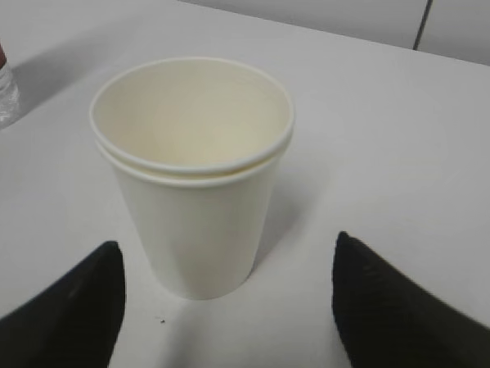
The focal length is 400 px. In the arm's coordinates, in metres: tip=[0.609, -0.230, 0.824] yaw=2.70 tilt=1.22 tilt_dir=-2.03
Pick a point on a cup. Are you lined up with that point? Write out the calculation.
Cup: at (195, 172)
Spot straight below the gripper: (220, 356)
Error right in the picture ≈ -0.011 m
Error up in the picture ≈ 0.021 m
Picture right, in the arm's axes = (cos(yaw), sin(yaw)) = (cos(2.70), sin(2.70)) = (-0.904, 0.427)
Picture up, in the arm's axes = (-sin(yaw), cos(yaw)) = (-0.427, -0.904)
Move = error right × picture right + error up × picture up = -0.011 × (-0.904, 0.427) + 0.021 × (-0.427, -0.904) = (0.001, -0.024) m
New position = tip + move = (0.609, -0.230) + (0.001, -0.024) = (0.610, -0.254) m
Length of the move = √(0.001² + (-0.024)²) = 0.024 m
Lined up (within 0.02 m)? 0.024 ≥ 0.02, so no
